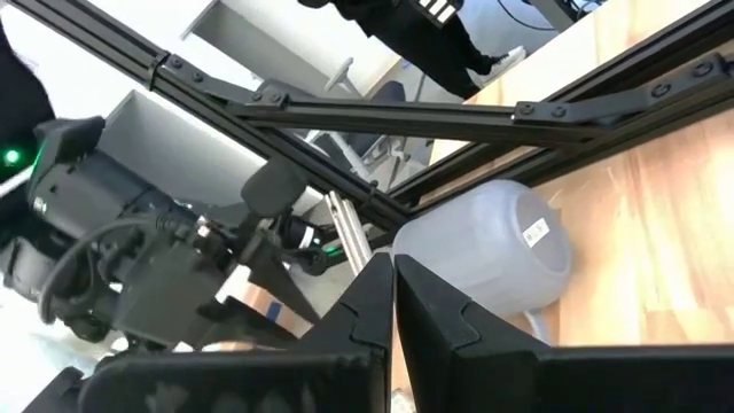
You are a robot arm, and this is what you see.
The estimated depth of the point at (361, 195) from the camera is 39 cm.
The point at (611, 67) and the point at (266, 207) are 27 cm apart.
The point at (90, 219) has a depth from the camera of 23 cm.
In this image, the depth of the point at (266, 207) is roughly 24 cm.
